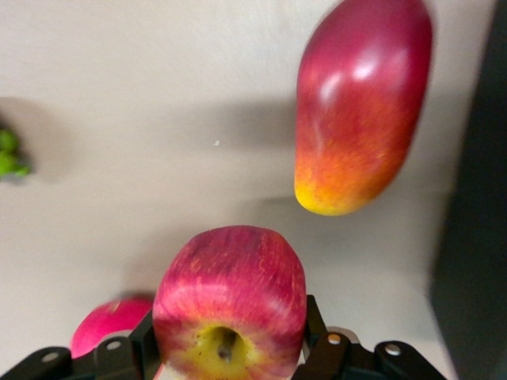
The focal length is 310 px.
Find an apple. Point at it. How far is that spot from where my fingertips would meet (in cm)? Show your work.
Where the fingertips would meet: at (236, 309), depth ≈ 16.4 cm
Apple: at (230, 305), depth ≈ 10.9 cm
Forward = object depth - fingertip depth = 10.9 - 16.4 = -5.5 cm
Right of the fingertips ≈ 0.1 cm
Down from the fingertips ≈ -2.2 cm
Total distance = sqrt(forward^2 + right^2 + down^2) = sqrt((-5.5)^2 + 0.1^2 + (-2.2)^2) = 5.9 cm
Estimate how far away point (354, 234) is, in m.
0.23
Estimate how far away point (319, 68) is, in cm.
14.1
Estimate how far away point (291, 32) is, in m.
0.18
